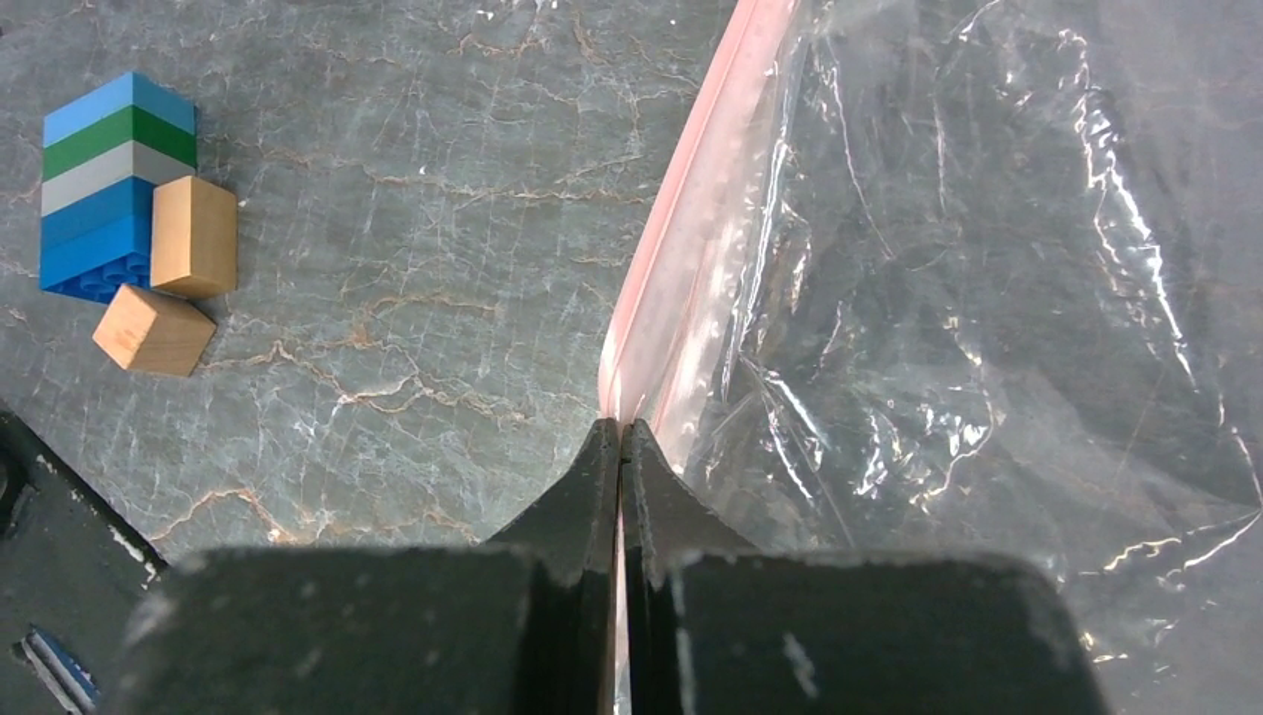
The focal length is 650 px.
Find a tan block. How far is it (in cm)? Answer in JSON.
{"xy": [155, 331], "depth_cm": 28.1}
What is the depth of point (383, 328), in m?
0.27
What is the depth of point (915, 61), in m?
0.22
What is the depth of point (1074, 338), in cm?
18.7
